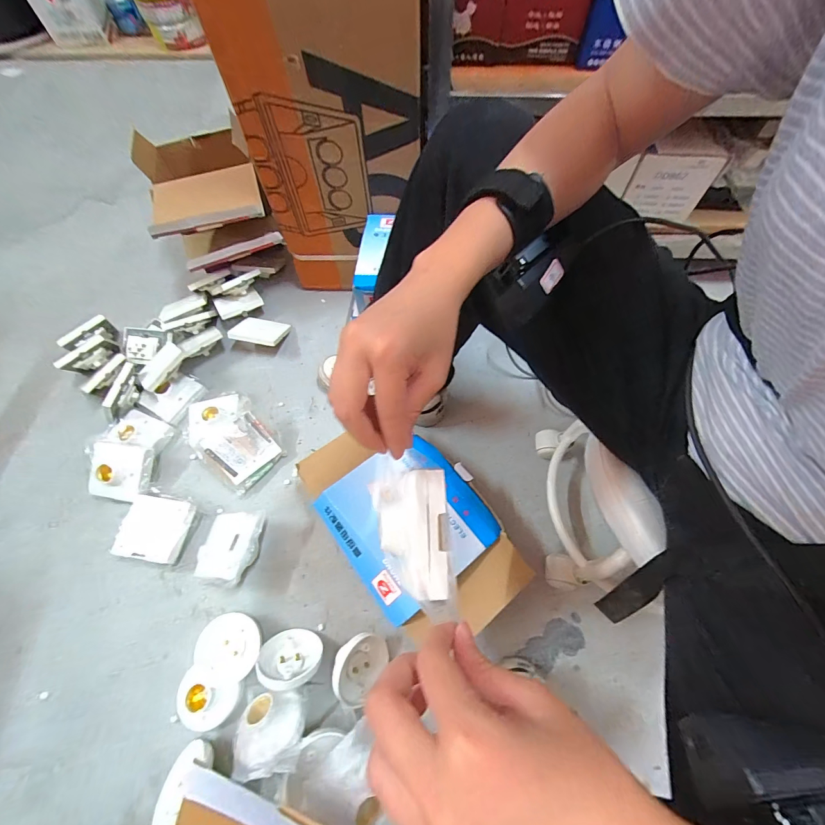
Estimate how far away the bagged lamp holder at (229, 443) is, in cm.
61.1
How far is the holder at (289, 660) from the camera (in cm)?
46.1
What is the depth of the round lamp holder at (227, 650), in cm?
47.9
